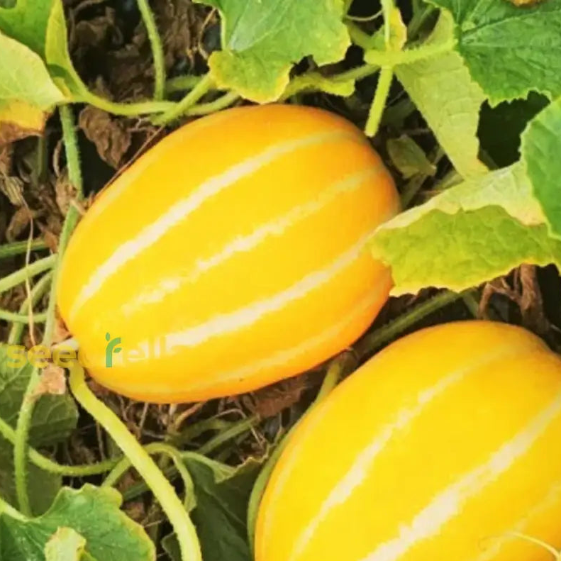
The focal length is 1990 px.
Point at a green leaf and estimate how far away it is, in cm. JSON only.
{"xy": [468, 235], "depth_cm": 69.1}
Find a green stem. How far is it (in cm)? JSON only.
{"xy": [50, 318], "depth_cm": 76.9}
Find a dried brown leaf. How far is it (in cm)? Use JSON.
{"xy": [106, 134], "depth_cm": 79.3}
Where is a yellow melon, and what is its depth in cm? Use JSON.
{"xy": [436, 495], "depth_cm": 71.4}
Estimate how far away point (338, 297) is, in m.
0.738
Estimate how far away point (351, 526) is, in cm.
72.2
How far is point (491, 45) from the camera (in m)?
0.695
